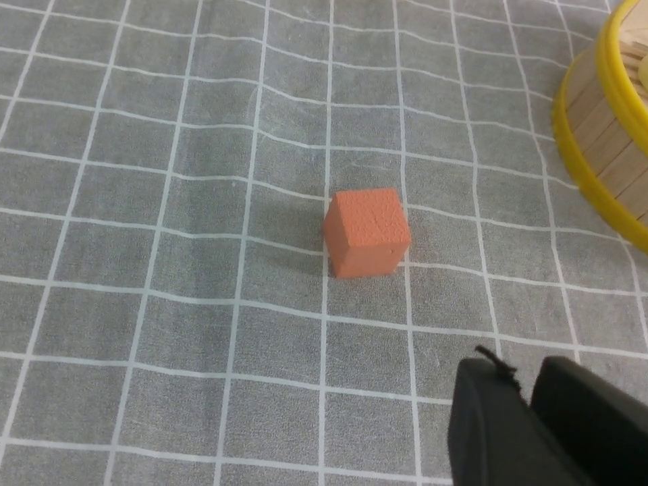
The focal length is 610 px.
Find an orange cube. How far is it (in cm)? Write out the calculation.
Pixel: (366, 228)
Opposite edges: (363, 189), (371, 275)
Apparent span = √((371 - 363)² + (275 - 189)²) = 86 px
True span ≈ 4.8 cm
Distance from the camera = focal length × true span / apparent span = 610 × 4.8 / 86 = 34.0 cm
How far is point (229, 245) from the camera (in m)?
0.335
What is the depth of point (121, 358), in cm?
29.4
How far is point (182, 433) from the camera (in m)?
0.286
